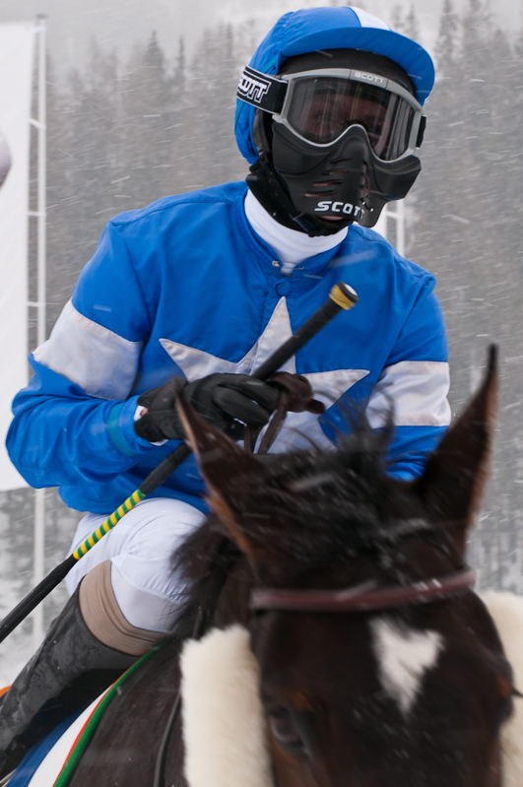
Looking at the black glove and the blue helmet, the one further back is the blue helmet.
Width-wise, the blue helmet comes in at 0.7 feet.
